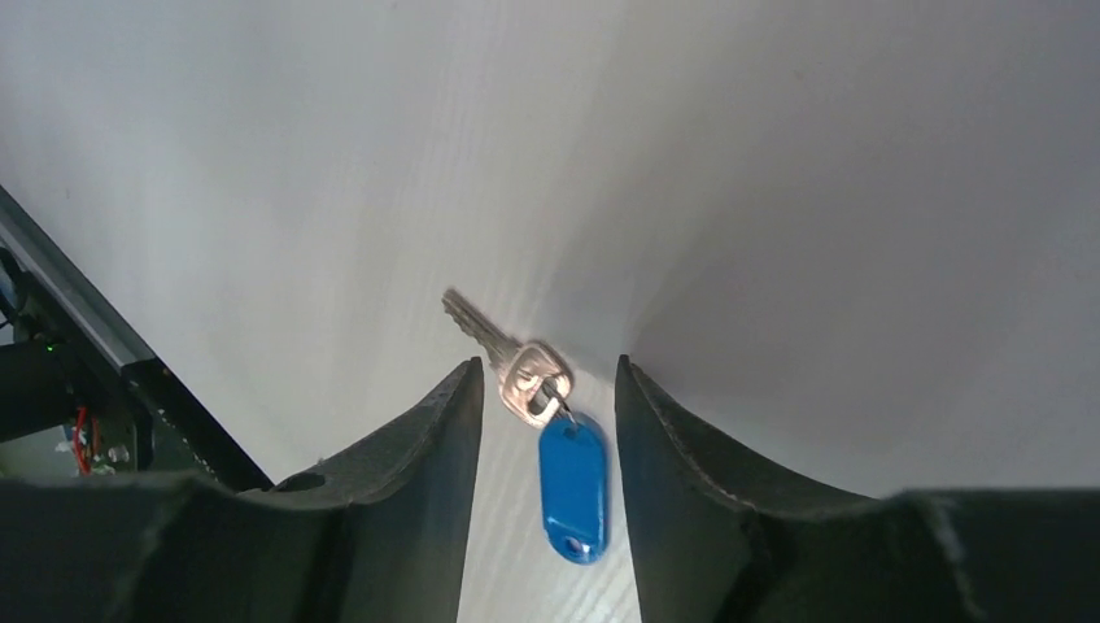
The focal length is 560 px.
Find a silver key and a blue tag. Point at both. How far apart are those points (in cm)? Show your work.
Silver key: at (528, 366), depth ≈ 17.1 cm
Blue tag: at (571, 440), depth ≈ 16.4 cm
Difference across the image ≈ 2.5 cm
Depth difference = 17.1 - 16.4 = 0.7 cm
Straight-line distance = √(difference across the image² + depth difference²) = √(2.5² + 0.7²) = 2.6 cm
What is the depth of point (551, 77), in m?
0.15
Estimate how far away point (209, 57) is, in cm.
23.2
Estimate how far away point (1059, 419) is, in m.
0.10
